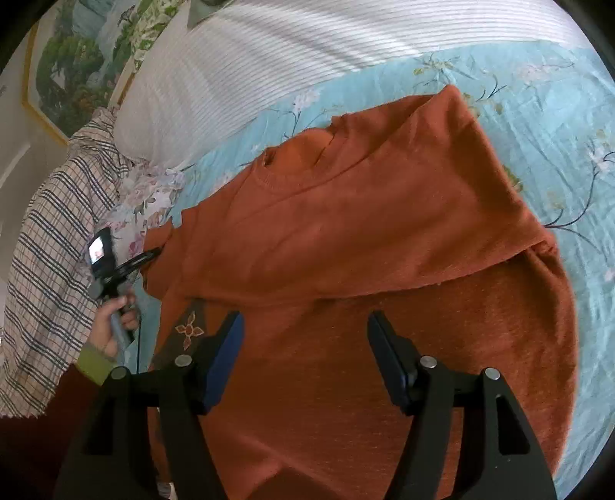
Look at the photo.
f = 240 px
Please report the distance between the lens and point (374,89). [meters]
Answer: Point (374,89) sits about 0.284 meters away.
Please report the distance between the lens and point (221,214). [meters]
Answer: Point (221,214) sits about 0.316 meters away.
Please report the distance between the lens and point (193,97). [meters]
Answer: Point (193,97) sits about 0.403 meters away.
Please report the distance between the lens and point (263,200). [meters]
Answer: Point (263,200) sits about 0.274 meters away.
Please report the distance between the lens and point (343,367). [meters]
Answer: Point (343,367) sits about 0.138 meters away.
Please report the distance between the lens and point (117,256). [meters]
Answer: Point (117,256) sits about 0.510 meters away.
